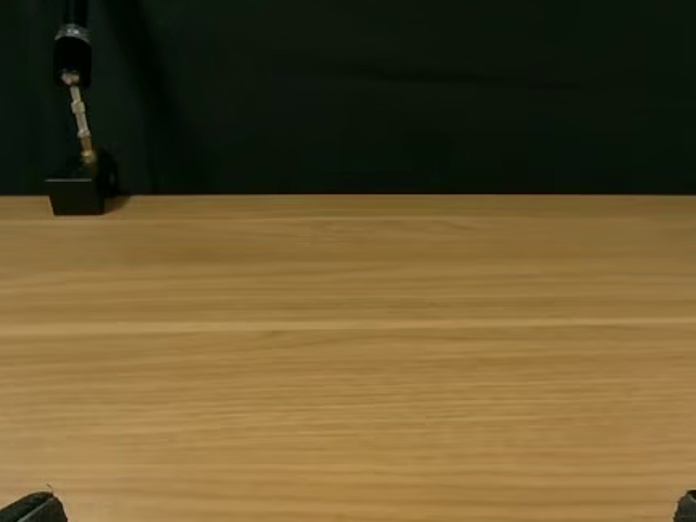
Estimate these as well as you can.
Which of pixel 489,330 and pixel 629,66 is at the front, depth-wise?
Pixel 489,330
How far back is pixel 34,138 relative to pixel 679,325, as seen by the camera (centimetres)?
26.3 cm
Tell me which of pixel 81,5 and pixel 299,146 is more distant from the lens.
Pixel 299,146
How far is pixel 558,31 from me, looking through this camera (centimetres)?
64.4 cm
Kindly provide the distance between pixel 629,66 and pixel 34,138. (in centimetres)
63.4 cm
Pixel 558,31 and pixel 489,330: distance (centimetres)?
38.3 cm
I'm wondering how far pixel 679,325 is from pixel 81,5. (in centimetres)
58.0 cm
